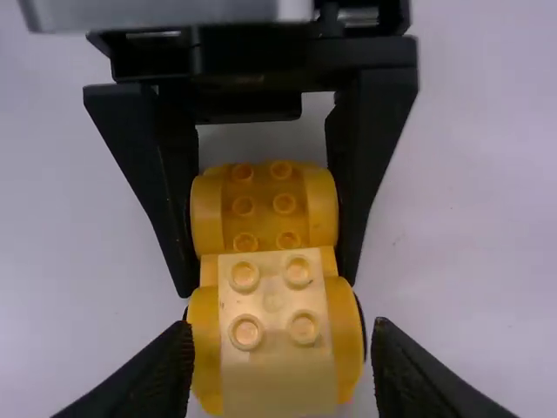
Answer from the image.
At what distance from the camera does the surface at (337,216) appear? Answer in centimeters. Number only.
12.6
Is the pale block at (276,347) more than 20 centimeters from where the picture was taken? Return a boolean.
false
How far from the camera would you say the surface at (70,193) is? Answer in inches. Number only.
6.5
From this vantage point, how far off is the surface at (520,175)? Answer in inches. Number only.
6.8
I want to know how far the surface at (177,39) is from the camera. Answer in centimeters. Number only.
10.2
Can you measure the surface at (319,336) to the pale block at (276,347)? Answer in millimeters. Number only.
13
